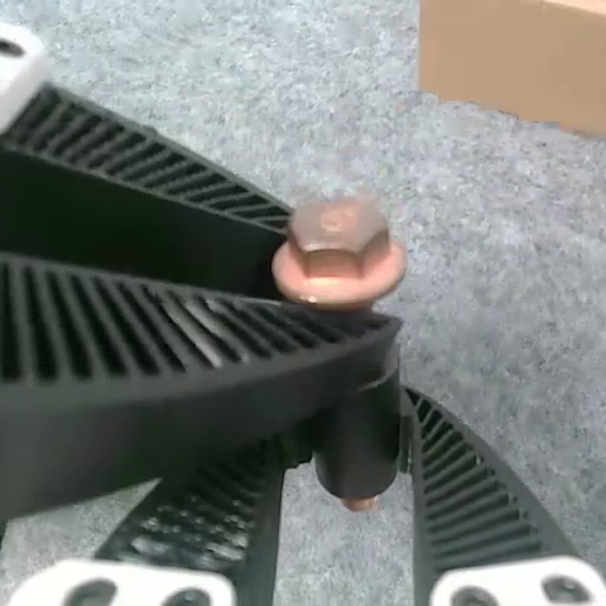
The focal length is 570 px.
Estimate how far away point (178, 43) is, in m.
0.318
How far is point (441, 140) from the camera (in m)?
0.286
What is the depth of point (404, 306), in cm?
25.0
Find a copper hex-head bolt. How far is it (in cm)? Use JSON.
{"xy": [340, 261], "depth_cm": 10.3}
